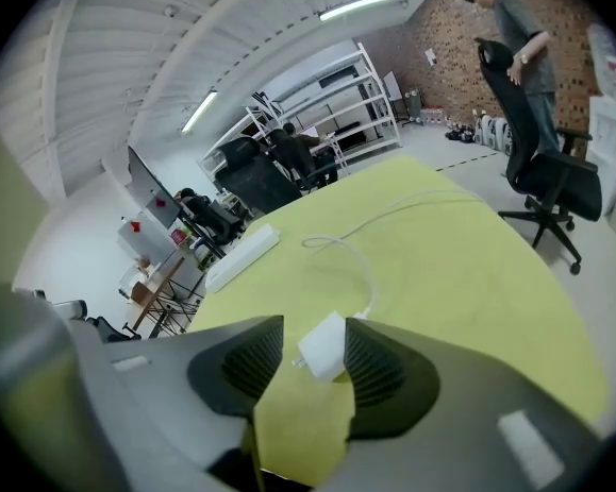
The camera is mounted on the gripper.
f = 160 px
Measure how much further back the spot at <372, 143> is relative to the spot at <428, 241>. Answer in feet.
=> Approximately 9.2 ft.
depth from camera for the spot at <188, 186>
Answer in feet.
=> Approximately 9.8 ft.
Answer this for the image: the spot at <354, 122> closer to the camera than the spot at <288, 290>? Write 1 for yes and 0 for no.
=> 0
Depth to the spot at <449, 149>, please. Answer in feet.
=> Approximately 5.2 ft.
